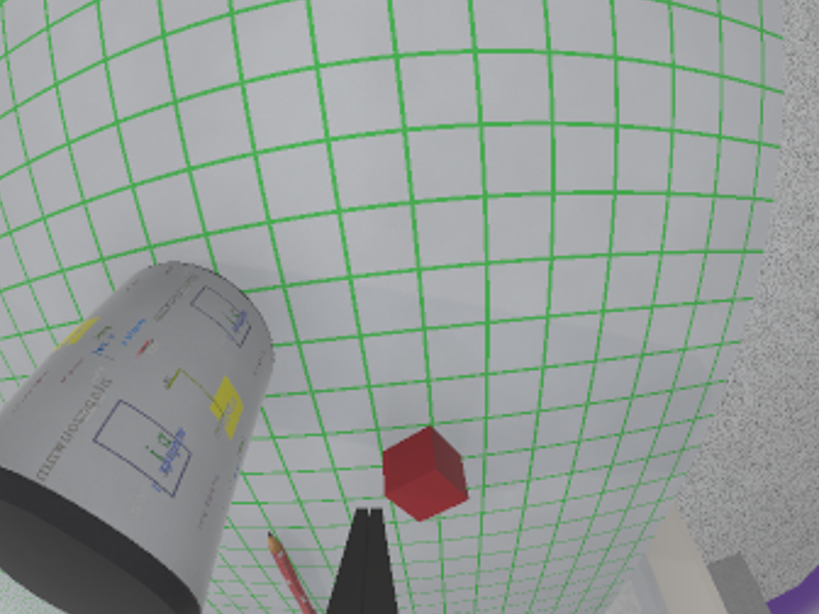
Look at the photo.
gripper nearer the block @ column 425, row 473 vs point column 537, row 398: the block @ column 425, row 473
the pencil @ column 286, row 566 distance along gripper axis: 0.06m
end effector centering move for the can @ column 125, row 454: 0.05m left / 0.07m up
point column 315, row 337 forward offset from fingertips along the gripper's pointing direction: 0.04m
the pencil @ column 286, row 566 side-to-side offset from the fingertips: 0.06m left
